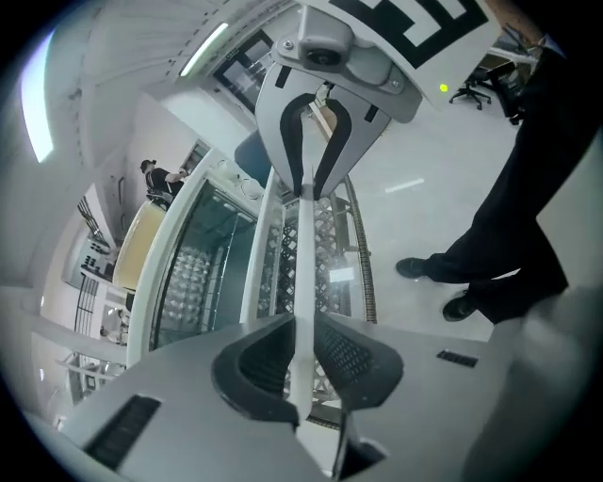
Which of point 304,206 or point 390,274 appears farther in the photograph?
point 390,274

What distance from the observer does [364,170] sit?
1218mm

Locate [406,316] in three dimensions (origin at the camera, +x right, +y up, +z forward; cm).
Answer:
(60.9, -44.1, 67.0)

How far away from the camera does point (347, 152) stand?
0.103 m

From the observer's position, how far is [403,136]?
111.9 centimetres

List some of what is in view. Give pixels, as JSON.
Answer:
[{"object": "white handle bar", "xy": [304, 274]}]

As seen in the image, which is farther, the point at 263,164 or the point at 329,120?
the point at 329,120

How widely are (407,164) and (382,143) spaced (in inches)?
17.54

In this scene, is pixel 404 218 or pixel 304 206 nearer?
pixel 304 206

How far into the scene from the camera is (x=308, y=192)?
0.151m

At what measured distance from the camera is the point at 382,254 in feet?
2.948

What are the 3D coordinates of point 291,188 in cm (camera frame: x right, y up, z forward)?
(-1.1, 5.2, 13.5)

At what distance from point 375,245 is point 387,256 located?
116mm

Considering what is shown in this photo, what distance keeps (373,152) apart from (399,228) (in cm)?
93.7

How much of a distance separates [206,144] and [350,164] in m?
3.243

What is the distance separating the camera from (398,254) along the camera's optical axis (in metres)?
0.850

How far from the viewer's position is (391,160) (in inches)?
43.80

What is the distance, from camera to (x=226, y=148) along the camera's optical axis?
247.6cm
